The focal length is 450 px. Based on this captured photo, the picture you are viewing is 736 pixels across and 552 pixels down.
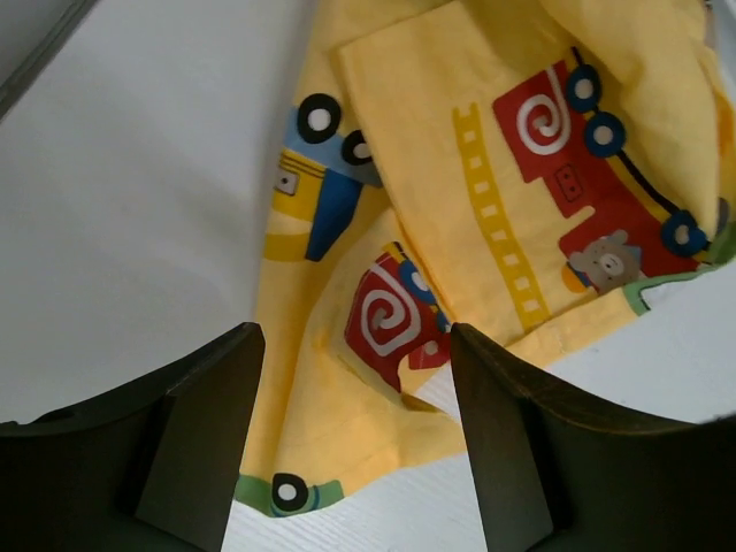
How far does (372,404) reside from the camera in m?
0.19

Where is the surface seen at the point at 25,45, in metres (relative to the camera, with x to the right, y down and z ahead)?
(-0.119, -0.082, 0.154)

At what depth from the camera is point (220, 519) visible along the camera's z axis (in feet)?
0.36

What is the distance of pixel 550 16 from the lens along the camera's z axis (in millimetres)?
177

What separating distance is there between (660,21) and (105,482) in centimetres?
20.1

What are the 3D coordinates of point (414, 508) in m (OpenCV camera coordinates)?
(0.022, 0.115, 0.228)

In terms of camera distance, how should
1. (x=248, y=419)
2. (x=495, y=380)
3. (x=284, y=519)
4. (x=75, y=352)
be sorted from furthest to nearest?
(x=284, y=519) > (x=75, y=352) > (x=248, y=419) > (x=495, y=380)

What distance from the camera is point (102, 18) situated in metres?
0.16

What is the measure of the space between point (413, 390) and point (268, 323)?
0.07 meters

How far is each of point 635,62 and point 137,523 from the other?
7.68 inches

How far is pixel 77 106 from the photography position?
0.16 metres

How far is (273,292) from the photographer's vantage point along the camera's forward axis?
187mm

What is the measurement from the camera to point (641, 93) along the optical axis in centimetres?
16.1

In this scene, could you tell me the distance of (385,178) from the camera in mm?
176

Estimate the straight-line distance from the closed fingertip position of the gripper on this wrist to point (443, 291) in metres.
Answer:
0.05

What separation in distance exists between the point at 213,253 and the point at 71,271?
52mm

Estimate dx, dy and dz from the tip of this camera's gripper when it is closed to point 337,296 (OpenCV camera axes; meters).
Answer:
(-0.008, -0.011, 0.037)

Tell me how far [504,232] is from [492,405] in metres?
0.11

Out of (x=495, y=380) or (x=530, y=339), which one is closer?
(x=495, y=380)

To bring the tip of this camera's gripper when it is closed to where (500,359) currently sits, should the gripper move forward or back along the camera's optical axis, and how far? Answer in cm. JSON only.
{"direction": "back", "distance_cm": 4.3}

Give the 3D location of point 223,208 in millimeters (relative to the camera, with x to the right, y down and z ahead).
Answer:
(-59, -29, 178)

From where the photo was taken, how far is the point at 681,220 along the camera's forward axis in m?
0.18

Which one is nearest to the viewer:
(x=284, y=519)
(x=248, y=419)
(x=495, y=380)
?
(x=495, y=380)

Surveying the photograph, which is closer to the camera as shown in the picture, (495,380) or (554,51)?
(495,380)

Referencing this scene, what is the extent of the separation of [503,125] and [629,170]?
58mm

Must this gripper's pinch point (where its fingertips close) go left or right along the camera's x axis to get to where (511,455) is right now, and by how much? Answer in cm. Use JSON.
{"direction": "right", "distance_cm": 3.3}

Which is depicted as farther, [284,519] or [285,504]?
[284,519]
